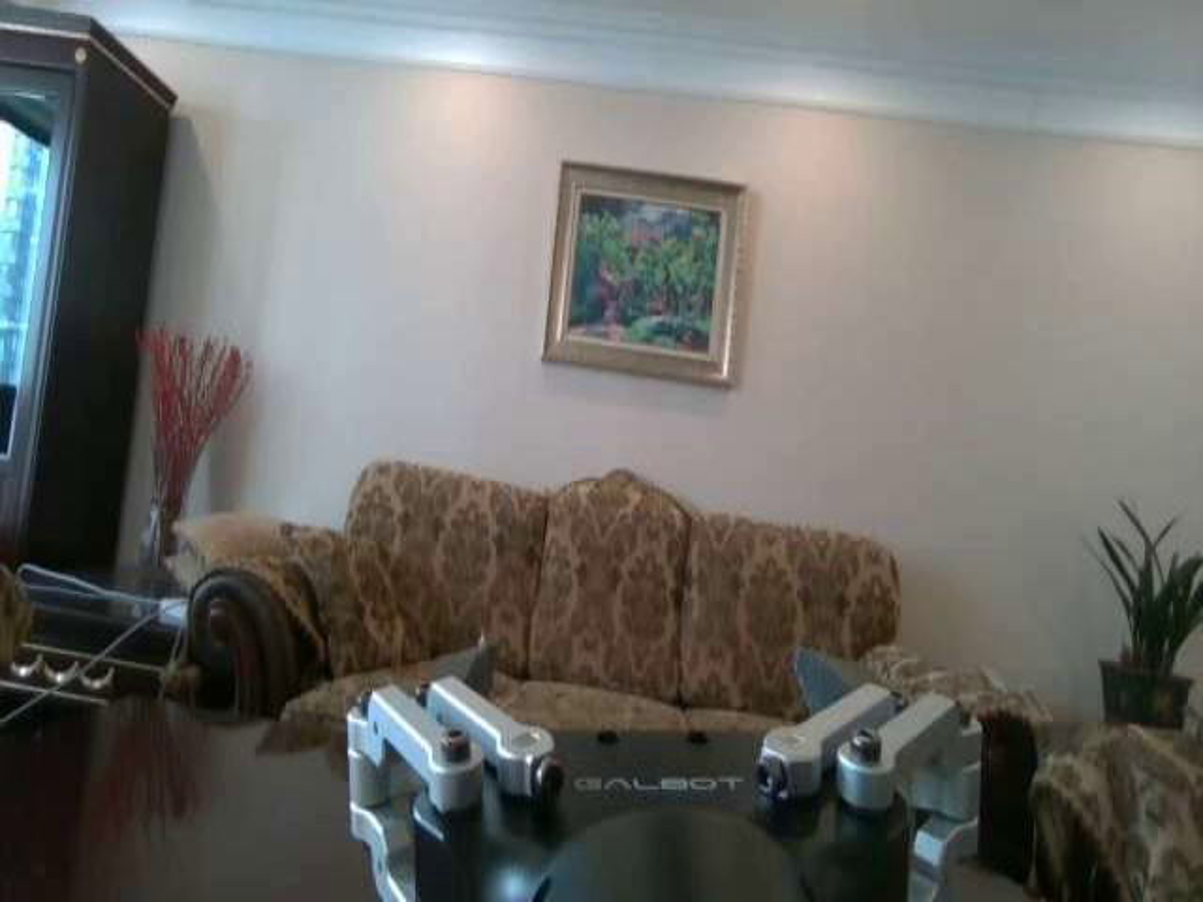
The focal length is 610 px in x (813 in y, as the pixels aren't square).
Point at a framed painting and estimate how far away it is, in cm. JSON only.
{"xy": [643, 275], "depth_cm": 258.8}
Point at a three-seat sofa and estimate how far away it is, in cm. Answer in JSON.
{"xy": [602, 590], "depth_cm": 219.5}
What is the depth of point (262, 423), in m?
2.66
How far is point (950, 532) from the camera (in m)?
2.44
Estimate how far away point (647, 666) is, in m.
2.13
